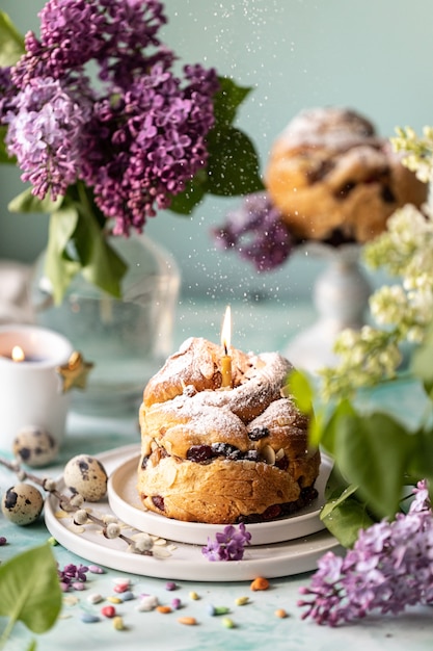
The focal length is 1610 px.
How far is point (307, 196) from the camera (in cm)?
167.5
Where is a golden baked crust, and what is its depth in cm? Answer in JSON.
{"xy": [223, 440], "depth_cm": 105.6}
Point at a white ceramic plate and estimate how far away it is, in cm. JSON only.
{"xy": [182, 551], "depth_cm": 106.0}
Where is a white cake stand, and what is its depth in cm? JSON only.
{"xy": [331, 307], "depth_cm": 174.7}
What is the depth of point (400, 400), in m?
1.551
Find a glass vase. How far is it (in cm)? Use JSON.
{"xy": [116, 324], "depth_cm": 144.6}
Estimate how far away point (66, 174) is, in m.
1.161
